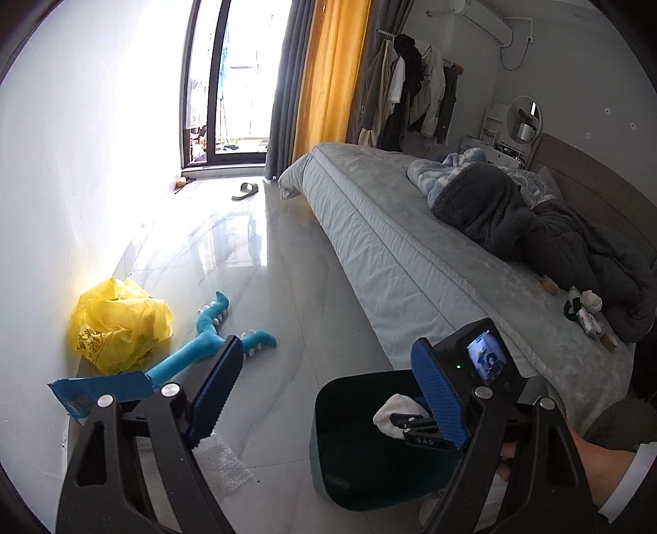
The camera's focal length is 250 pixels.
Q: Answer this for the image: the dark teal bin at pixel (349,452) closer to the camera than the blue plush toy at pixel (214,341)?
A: Yes
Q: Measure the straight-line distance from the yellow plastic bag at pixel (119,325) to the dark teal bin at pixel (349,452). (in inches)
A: 26.8 in
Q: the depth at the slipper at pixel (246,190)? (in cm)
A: 160.6 cm
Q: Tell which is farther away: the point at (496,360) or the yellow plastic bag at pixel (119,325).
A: The yellow plastic bag at pixel (119,325)
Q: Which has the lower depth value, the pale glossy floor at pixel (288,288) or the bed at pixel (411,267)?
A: The bed
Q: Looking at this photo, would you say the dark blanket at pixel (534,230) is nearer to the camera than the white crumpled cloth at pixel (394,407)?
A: No
